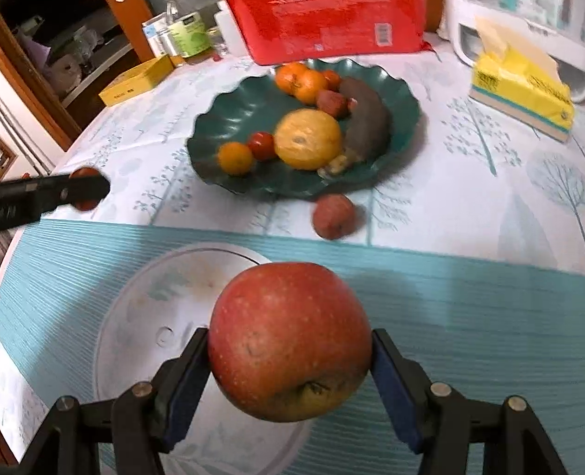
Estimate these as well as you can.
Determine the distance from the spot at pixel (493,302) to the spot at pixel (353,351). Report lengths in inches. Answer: It comes to 5.0 inches.
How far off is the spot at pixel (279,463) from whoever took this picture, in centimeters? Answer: Somewhere near 13.0 centimeters.
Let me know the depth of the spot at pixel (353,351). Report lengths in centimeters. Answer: About 9.3 centimeters.
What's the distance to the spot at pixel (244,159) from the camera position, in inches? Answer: Close to 9.2 inches.
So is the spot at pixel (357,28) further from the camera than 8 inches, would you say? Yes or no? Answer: yes
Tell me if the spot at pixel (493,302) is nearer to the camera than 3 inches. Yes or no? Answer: no
